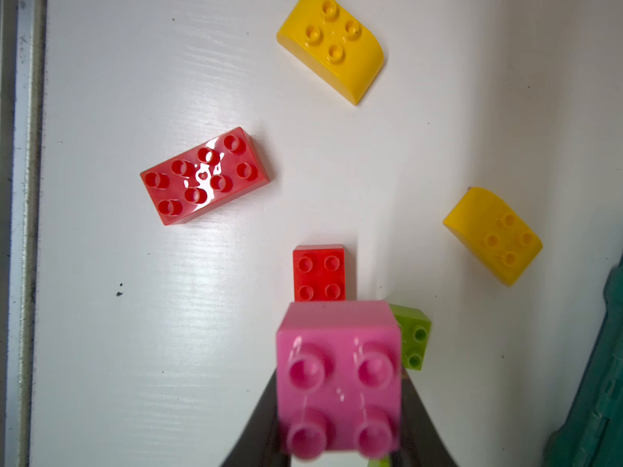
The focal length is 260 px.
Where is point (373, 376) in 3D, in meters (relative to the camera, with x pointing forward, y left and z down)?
(0.067, -0.017, 0.035)

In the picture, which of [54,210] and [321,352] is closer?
[321,352]

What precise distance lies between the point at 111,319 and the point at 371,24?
0.809 feet

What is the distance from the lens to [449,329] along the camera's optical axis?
180 mm

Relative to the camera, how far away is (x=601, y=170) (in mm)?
166

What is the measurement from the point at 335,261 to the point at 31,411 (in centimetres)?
22.0

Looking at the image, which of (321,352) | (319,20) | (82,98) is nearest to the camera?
(321,352)

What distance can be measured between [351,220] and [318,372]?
0.388ft

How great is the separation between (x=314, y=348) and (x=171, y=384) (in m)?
0.167

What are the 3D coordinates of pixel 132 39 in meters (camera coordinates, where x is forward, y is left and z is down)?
(0.171, 0.108, -0.110)

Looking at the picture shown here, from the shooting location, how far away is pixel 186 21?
168mm

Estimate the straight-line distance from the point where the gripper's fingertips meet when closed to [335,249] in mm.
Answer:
76

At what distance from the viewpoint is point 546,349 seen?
0.587 ft

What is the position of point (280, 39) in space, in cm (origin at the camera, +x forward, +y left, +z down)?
(16.3, 1.8, -11.2)

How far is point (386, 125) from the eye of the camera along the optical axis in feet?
0.555

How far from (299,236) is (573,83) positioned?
21.5 centimetres

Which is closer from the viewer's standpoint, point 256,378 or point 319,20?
point 319,20

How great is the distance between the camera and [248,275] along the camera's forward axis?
181 mm

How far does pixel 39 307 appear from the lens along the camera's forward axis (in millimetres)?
188

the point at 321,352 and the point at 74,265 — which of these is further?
the point at 74,265

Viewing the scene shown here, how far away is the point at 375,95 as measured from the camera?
16.8 centimetres

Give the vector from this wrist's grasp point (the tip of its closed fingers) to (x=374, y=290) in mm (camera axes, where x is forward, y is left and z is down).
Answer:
(84, -34, -12)

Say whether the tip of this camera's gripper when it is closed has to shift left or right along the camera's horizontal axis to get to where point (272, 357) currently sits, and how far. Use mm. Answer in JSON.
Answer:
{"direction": "left", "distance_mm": 37}

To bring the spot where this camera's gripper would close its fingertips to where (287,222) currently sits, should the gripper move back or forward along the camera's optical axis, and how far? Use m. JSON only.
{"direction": "forward", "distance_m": 0.082}

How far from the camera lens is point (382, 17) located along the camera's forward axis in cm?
16.4

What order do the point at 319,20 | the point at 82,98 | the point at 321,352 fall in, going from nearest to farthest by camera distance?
the point at 321,352 → the point at 319,20 → the point at 82,98
